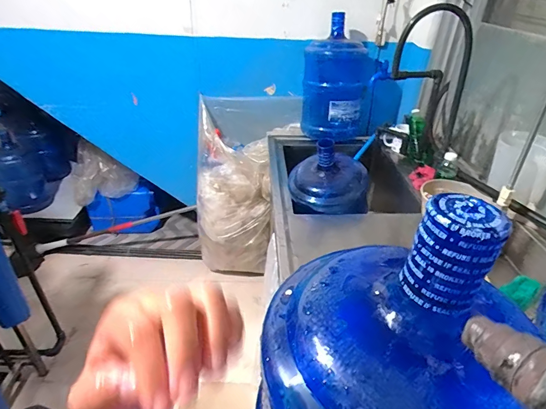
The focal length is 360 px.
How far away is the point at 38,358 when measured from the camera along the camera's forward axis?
1627mm

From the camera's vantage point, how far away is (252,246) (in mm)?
1968

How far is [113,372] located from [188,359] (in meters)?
0.041

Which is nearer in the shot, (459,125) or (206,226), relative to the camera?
(459,125)

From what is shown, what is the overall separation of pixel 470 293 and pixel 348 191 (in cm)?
88.3

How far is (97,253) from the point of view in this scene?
7.938 ft

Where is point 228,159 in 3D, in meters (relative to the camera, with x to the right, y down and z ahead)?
(-0.214, -0.216, 1.739)

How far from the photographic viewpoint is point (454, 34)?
1.438 metres

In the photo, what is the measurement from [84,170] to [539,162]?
2.485 meters

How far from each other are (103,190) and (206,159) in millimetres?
1030

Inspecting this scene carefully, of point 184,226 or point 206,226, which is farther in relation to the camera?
point 184,226

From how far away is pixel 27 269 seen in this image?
7.695 ft

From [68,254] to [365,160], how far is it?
198.0cm

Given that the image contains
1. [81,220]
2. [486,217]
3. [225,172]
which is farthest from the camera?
[81,220]

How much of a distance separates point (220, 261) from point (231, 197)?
1.491ft

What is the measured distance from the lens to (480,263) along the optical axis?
0.783 feet

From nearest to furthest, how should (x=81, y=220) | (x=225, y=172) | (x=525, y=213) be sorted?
(x=525, y=213), (x=225, y=172), (x=81, y=220)

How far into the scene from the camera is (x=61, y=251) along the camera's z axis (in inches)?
92.56

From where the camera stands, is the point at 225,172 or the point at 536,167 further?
the point at 225,172

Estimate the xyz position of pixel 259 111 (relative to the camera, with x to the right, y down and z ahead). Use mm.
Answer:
(-70, -471, 1834)

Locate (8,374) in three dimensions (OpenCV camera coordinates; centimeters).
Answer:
(-114.4, 73.8, 157.7)

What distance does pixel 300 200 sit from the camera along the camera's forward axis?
1184 millimetres

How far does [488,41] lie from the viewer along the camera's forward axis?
4.073 ft
